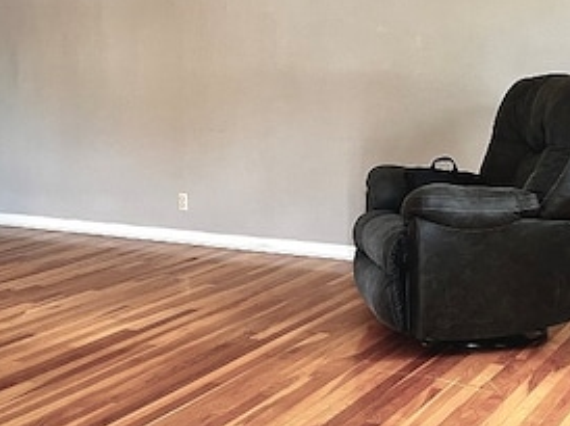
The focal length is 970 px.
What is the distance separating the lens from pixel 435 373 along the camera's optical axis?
344cm

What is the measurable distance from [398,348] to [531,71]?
5.38 feet

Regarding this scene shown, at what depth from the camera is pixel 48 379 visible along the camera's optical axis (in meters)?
3.46

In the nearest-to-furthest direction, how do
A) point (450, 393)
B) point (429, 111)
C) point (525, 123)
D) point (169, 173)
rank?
point (450, 393)
point (525, 123)
point (429, 111)
point (169, 173)

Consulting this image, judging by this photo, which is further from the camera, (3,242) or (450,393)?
(3,242)

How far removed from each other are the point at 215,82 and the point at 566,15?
2.04m

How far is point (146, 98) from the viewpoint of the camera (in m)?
5.80

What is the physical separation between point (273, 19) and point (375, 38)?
0.63 metres

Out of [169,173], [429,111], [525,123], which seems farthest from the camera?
[169,173]

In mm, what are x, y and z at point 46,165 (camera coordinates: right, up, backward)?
(-1529, 312, -6278)

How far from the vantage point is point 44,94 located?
6.21 metres

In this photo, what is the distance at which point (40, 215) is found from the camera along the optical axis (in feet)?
20.9

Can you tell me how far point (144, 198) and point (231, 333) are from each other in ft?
7.01

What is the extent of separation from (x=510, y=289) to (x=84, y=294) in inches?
81.2

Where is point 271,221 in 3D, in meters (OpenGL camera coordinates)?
(-0.07, -0.04, -5.49)

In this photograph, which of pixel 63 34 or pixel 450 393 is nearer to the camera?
pixel 450 393

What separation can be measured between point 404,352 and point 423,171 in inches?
37.3

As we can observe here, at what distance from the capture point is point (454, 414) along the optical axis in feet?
10.1

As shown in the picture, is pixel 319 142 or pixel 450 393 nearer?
pixel 450 393

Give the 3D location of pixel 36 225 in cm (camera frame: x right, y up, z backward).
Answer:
(-161, -7, -637)

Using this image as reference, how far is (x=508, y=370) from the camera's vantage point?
11.4ft

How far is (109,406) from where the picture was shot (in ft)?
10.5

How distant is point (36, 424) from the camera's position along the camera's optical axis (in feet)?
10.00
